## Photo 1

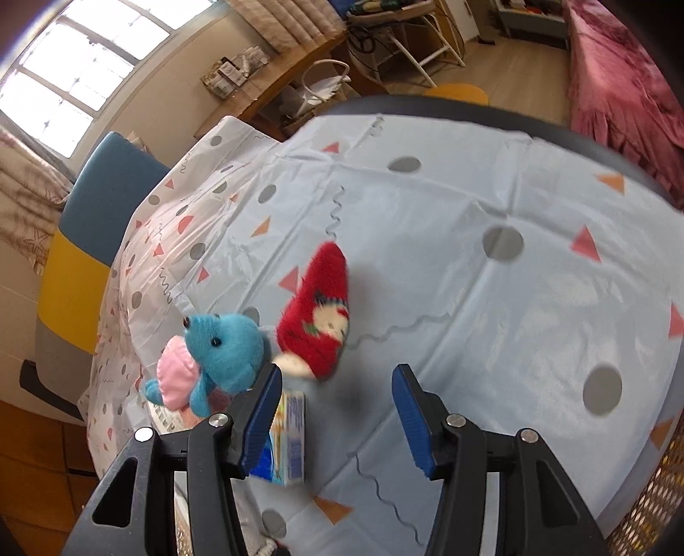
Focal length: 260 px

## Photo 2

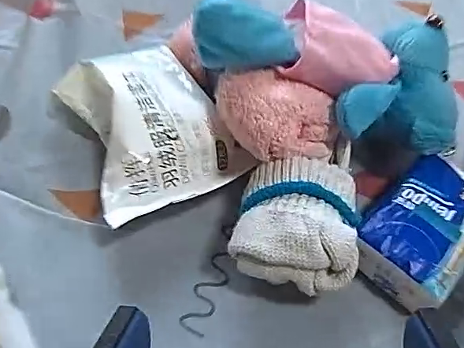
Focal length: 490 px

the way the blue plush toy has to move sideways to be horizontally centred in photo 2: left.
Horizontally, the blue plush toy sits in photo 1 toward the left.
